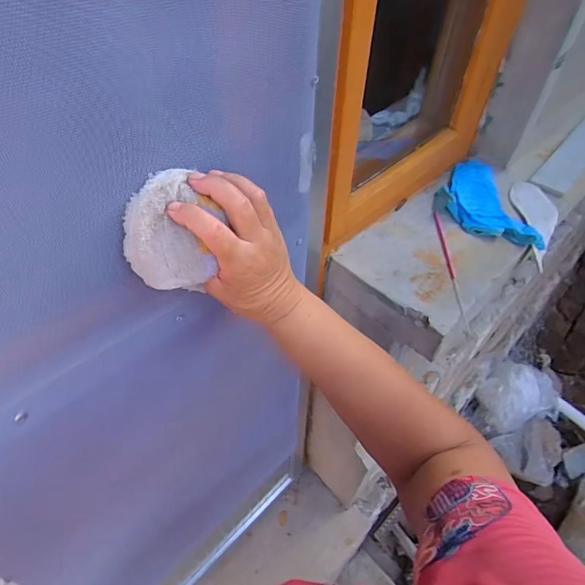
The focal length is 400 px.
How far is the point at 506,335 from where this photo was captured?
1.573m

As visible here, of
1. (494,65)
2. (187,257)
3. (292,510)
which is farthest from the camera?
(292,510)

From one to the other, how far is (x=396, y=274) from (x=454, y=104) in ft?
1.257

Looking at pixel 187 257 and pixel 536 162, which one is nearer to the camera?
pixel 187 257

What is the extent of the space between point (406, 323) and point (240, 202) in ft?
1.188

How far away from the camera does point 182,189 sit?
336mm

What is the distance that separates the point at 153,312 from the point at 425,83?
72.9 cm

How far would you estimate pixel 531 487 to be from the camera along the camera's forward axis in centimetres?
141.7

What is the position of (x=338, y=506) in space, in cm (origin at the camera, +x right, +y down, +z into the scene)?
(13.6, 63.8, 118.9)

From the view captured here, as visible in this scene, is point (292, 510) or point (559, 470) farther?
point (559, 470)

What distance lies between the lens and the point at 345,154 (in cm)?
53.5

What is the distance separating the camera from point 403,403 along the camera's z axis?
38.5cm

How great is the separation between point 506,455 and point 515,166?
103.3 centimetres

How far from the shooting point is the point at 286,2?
1.211ft

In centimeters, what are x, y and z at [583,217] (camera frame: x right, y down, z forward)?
(117.7, -30.4, 161.6)

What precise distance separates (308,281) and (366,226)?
0.170 m

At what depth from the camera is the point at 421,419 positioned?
378 mm

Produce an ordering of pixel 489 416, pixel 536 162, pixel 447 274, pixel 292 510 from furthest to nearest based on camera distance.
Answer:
1. pixel 489 416
2. pixel 292 510
3. pixel 536 162
4. pixel 447 274

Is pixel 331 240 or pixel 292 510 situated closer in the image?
pixel 331 240

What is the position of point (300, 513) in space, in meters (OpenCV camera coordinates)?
(0.023, 0.644, 1.165)

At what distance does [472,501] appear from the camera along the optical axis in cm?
29.0

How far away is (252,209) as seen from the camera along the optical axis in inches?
13.61

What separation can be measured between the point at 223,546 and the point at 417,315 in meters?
0.834
